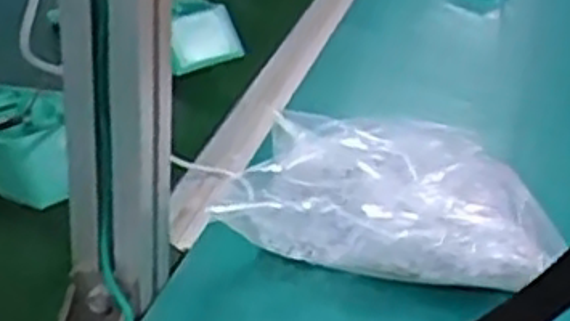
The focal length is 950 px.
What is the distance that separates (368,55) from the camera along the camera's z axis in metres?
0.961

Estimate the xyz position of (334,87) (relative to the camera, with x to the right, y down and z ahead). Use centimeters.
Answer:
(5.1, -7.4, 96.8)

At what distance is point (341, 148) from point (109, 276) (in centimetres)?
17.7

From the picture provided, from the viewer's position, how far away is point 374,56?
3.167 ft

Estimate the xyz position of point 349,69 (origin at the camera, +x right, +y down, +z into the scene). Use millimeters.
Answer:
(64, -91, 956)

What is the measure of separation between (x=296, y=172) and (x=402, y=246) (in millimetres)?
83

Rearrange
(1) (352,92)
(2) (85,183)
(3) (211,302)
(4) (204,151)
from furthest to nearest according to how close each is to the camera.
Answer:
(1) (352,92), (4) (204,151), (3) (211,302), (2) (85,183)

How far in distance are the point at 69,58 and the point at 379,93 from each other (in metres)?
0.568

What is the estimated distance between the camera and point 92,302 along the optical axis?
20.83 inches

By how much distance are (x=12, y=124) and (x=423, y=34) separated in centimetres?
49.9

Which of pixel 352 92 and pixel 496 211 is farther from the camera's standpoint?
pixel 352 92

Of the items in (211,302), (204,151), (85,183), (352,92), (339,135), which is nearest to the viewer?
(85,183)

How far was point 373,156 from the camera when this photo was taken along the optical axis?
62.4 cm

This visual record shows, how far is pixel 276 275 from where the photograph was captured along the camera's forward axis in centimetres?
59.1

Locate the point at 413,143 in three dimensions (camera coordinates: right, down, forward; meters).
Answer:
(0.085, -0.011, 0.625)

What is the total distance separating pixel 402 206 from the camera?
22.54 inches

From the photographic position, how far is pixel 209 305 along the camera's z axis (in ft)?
1.864

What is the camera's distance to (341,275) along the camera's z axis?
1.963ft

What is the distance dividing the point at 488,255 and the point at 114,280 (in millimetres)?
223

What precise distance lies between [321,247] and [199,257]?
0.077 metres

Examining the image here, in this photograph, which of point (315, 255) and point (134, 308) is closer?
point (134, 308)

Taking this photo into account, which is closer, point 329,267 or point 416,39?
point 329,267

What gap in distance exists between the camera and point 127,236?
1.712 feet
